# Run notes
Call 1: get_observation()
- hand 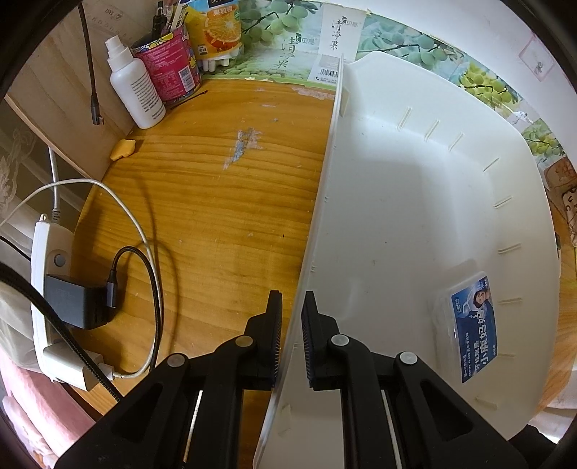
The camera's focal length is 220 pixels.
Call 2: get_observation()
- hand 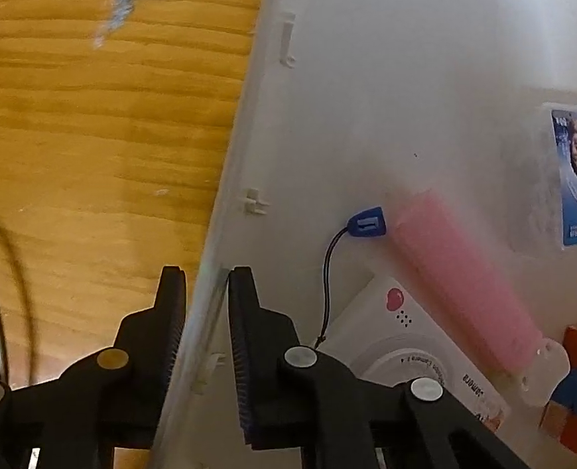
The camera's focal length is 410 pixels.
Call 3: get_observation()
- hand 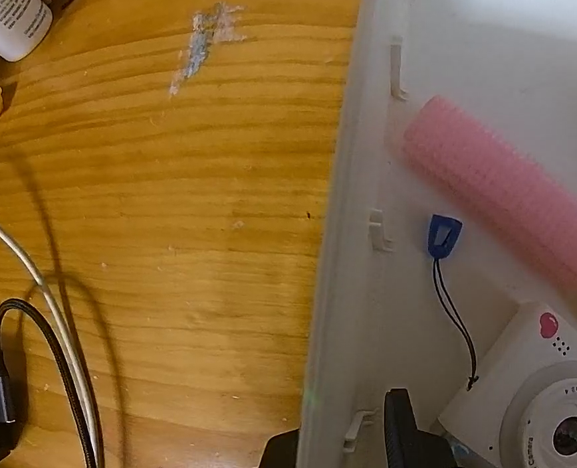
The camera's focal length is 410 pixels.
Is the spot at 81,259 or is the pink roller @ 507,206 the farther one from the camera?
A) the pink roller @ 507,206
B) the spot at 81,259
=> B) the spot at 81,259
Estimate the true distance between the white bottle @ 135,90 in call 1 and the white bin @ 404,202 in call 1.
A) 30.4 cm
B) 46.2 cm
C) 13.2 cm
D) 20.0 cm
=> A) 30.4 cm
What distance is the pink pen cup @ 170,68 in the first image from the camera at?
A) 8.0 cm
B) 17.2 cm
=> B) 17.2 cm
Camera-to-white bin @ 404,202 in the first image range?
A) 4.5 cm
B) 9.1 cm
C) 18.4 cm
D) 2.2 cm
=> C) 18.4 cm
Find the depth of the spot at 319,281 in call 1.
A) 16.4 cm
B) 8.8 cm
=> A) 16.4 cm
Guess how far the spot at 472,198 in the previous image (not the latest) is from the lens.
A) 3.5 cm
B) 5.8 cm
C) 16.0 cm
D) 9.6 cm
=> C) 16.0 cm
